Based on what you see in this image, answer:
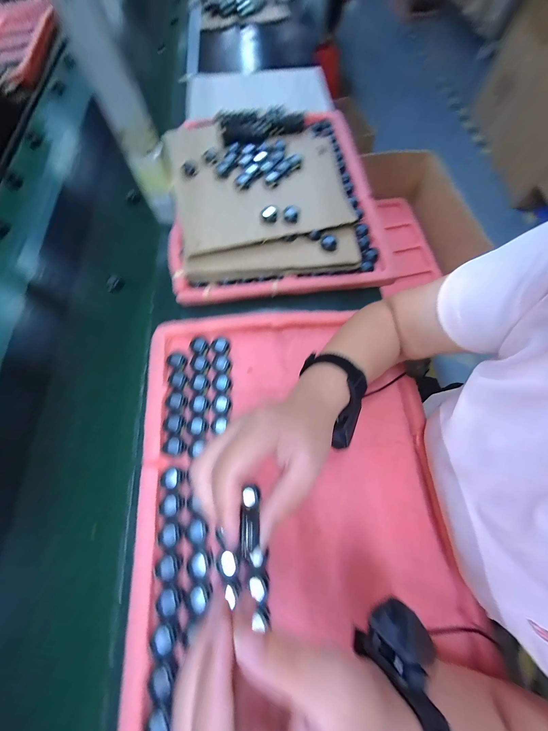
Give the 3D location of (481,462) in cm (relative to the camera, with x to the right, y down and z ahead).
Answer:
(19.6, 9.2, 24.0)

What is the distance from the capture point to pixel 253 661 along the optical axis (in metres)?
0.117

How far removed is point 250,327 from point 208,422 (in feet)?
0.508

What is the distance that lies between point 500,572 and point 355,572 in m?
0.143

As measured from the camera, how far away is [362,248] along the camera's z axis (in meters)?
0.465

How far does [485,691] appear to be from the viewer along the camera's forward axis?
226 millimetres

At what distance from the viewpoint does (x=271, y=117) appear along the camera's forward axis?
50.4cm

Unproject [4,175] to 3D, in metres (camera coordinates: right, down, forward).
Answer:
(-0.615, -0.432, 0.580)

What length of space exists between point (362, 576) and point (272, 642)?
229 mm

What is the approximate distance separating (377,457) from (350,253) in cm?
32.8

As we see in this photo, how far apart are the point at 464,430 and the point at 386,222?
2.653 ft

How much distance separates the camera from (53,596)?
0.367 m

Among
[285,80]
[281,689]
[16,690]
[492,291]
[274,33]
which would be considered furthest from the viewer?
[274,33]

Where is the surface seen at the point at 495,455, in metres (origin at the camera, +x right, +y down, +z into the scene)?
(0.198, 0.081, 0.228)

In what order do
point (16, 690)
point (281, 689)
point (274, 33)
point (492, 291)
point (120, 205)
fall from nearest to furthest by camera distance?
point (281, 689), point (492, 291), point (16, 690), point (120, 205), point (274, 33)

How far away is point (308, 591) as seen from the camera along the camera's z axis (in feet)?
0.948

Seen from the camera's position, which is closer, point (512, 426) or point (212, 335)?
point (512, 426)

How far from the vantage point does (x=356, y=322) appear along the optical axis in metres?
0.334

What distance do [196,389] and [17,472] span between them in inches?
12.10

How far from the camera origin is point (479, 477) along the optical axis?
0.242 m

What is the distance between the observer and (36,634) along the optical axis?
0.348 m

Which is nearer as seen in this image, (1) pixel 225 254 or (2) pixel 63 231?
(1) pixel 225 254

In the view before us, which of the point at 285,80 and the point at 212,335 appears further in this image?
the point at 285,80
